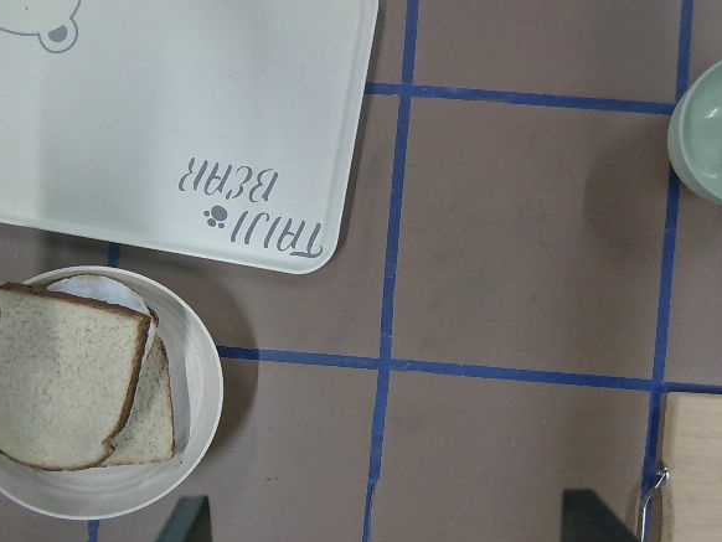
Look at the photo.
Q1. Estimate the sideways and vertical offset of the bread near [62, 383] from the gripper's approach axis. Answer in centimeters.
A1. It's 22.9 cm left and 3.5 cm down in the gripper's frame.

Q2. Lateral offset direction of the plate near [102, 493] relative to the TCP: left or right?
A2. From what I can see, left.

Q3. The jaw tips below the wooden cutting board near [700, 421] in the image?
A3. Yes.

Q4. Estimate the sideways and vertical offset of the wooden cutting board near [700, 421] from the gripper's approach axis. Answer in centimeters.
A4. Go 29.2 cm right and 7.6 cm down.

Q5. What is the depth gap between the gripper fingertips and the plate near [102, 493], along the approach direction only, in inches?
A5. 12.7 in in the pointing direction.

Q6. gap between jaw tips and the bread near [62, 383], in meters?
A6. About 0.368 m.

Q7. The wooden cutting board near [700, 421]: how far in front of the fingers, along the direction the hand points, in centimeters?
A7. 31.7 cm.

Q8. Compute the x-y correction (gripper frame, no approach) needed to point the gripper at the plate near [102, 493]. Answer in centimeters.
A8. You'd move 21.7 cm left and 14.0 cm down.

